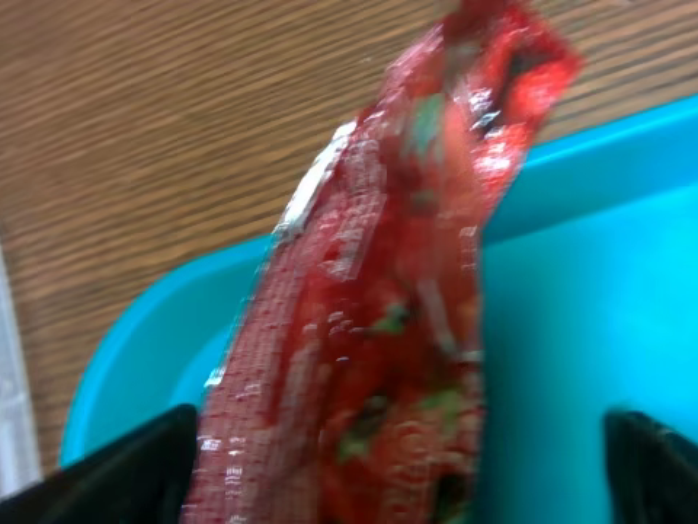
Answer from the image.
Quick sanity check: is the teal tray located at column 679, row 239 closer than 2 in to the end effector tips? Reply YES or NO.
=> NO.
